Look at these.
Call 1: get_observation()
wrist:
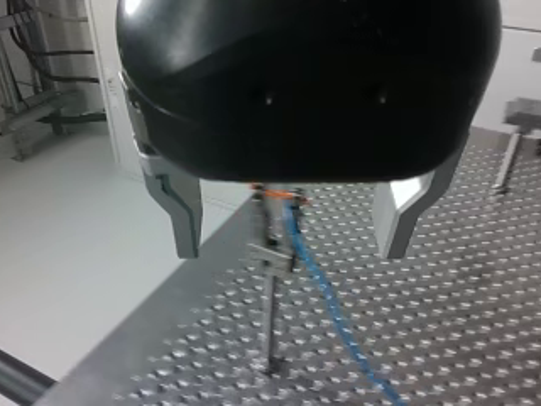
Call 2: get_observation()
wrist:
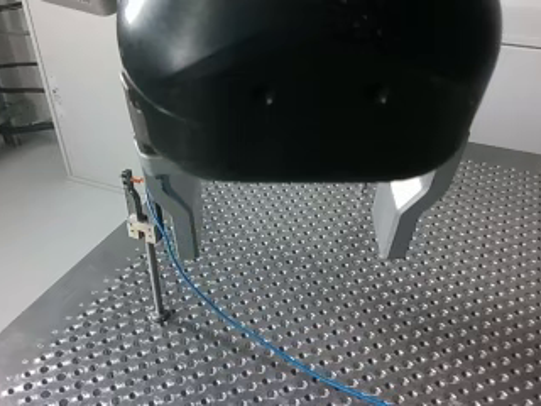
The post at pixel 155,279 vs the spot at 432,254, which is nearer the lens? the post at pixel 155,279
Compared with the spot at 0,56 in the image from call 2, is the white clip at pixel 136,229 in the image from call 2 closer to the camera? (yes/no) yes
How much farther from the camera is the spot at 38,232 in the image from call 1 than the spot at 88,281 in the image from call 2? 1170 mm
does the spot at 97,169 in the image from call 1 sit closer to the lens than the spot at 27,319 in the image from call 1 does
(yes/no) no
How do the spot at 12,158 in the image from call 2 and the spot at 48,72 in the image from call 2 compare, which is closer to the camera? the spot at 48,72 in the image from call 2
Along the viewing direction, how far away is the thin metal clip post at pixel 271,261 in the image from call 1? roughly 335 mm
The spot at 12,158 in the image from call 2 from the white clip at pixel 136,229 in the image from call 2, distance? roughly 2092 mm
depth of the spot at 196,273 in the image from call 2 roughly 576 mm
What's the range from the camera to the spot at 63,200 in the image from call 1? roughly 1885 mm
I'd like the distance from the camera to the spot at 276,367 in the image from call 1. roughly 405 mm
